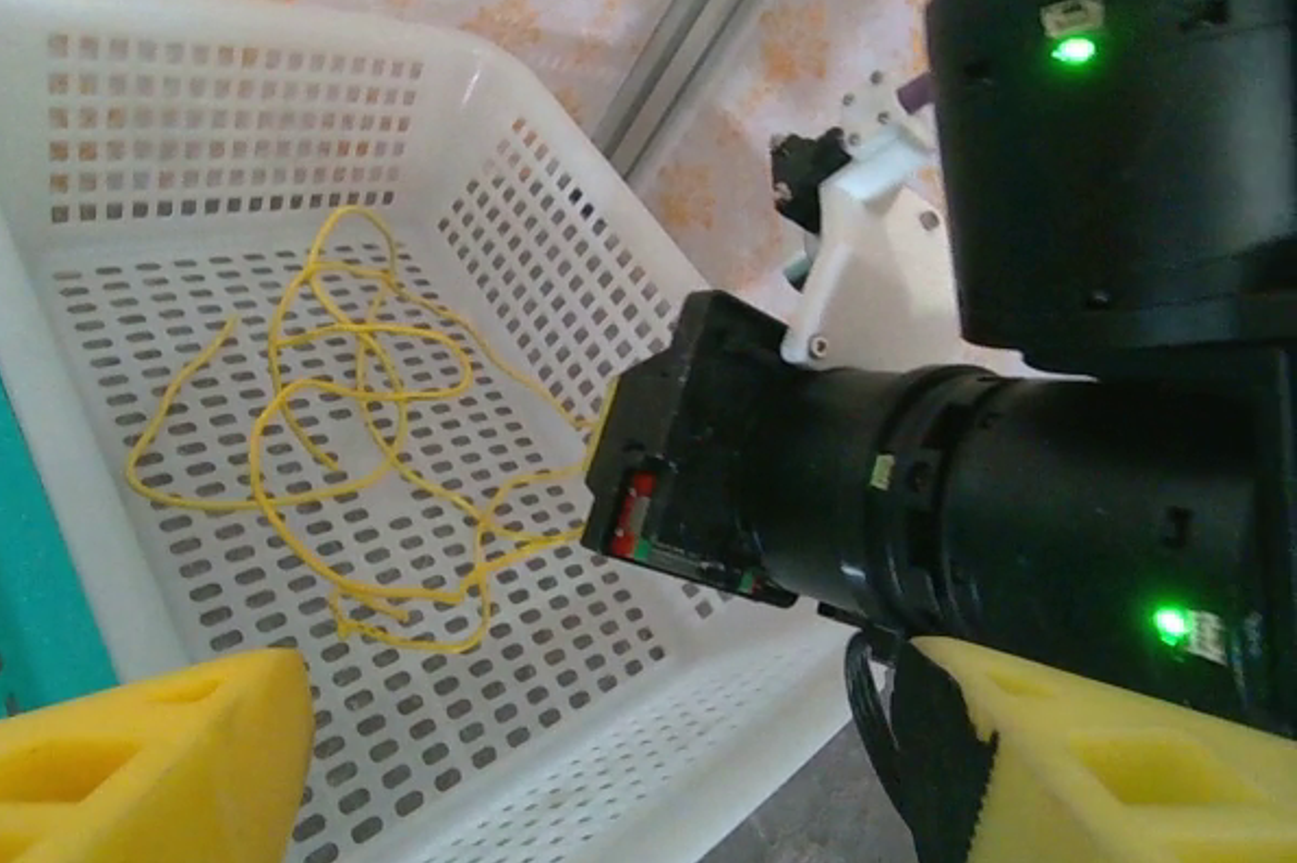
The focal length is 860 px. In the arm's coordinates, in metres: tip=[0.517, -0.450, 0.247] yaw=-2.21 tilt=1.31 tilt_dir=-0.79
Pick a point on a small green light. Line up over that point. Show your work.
Small green light: pixel (1071, 51)
Where the gripper would land: below the image
Error right in the image ≈ 0.037 m
Error up in the image ≈ 0.071 m
Image right, in the arm's axes = (cos(yaw), sin(yaw)) = (cos(-2.21), sin(-2.21)) = (-0.597, -0.803)
Image up, in the arm's axes = (-sin(yaw), cos(yaw)) = (0.803, -0.597)
Move = error right × image right + error up × image up = 0.037 × (-0.597, -0.803) + 0.071 × (0.803, -0.597) = (0.035, -0.072) m
New position = tip + move = (0.517, -0.450) + (0.035, -0.072) = (0.552, -0.522) m
Length of the move = √(0.035² + (-0.072)²) = 0.080 m
Lined up before moving (within 0.02 m)? 0.080 ≥ 0.02, so no
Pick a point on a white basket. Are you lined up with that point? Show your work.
White basket: pixel (136, 149)
Where the gripper would land: below the image
Error right in the image ≈ -0.128 m
Error up in the image ≈ 0.274 m
Image right, in the arm's axes = (cos(yaw), sin(yaw)) = (cos(-2.21), sin(-2.21)) = (-0.597, -0.803)
Image up, in the arm's axes = (-sin(yaw), cos(yaw)) = (0.803, -0.597)
Move = error right × image right + error up × image up = -0.128 × (-0.597, -0.803) + 0.274 × (0.803, -0.597) = (0.296, -0.061) m
New position = tip + move = (0.517, -0.450) + (0.296, -0.061) = (0.813, -0.511) m
Length of the move = √(0.296² + (-0.061)²) = 0.302 m
Lined up (within 0.02 m)? 0.302 ≥ 0.02, so no
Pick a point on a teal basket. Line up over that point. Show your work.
Teal basket: pixel (1, 639)
Where the gripper would land: below the image
Error right in the image ≈ -0.075 m
Error up in the image ≈ 0.048 m
Image right, in the arm's axes = (cos(yaw), sin(yaw)) = (cos(-2.21), sin(-2.21)) = (-0.597, -0.803)
Image up, in the arm's axes = (-sin(yaw), cos(yaw)) = (0.803, -0.597)
Move = error right × image right + error up × image up = -0.075 × (-0.597, -0.803) + 0.048 × (0.803, -0.597) = (0.083, 0.032) m
New position = tip + move = (0.517, -0.450) + (0.083, 0.032) = (0.600, -0.418) m
Length of the move = √(0.083² + 0.032²) = 0.089 m
Lined up before moving (within 0.02 m)? 0.089 ≥ 0.02, so no
